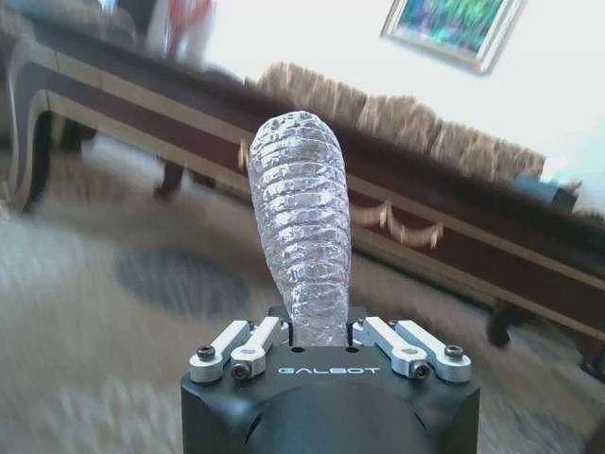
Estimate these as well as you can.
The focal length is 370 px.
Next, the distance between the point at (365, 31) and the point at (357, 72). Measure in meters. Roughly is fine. Around 0.29 meters.
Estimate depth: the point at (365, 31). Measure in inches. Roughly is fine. About 107 inches.
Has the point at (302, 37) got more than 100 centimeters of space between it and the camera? Yep
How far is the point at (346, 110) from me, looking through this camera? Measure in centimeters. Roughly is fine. The point at (346, 110) sits about 254 centimeters away.
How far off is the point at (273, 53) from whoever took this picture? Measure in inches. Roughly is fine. The camera is 114 inches from the point at (273, 53).
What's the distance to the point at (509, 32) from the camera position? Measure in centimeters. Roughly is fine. Its depth is about 252 centimeters.
